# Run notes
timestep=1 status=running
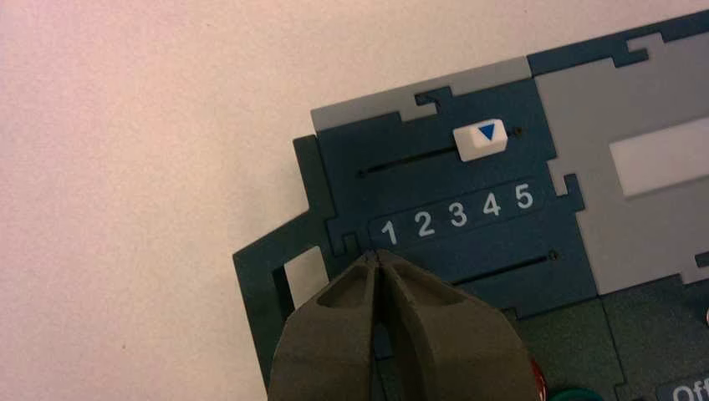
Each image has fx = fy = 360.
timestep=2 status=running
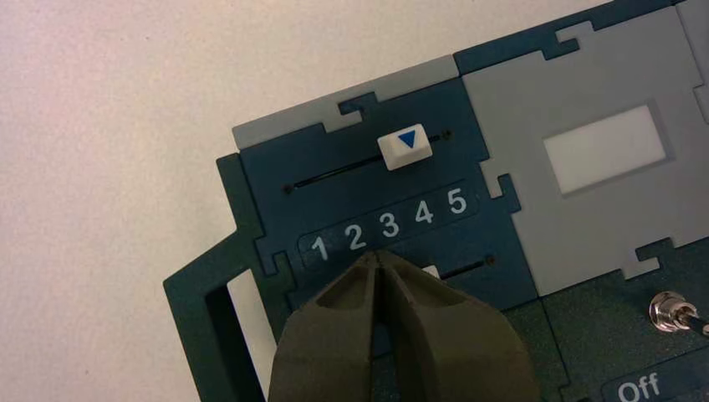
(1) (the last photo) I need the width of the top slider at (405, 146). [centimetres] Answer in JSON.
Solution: {"result_cm": 1.8}
